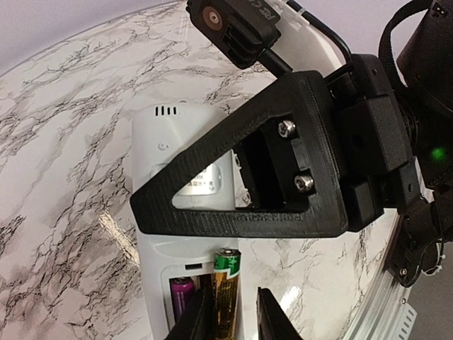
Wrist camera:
(1) In camera terms, does the TCP go up or down to point at the battery at (227, 262)?
Solution: Go up.
(2) What's the distance to the battery at (227, 262) from the camera position?
Solution: It's 3 inches away.
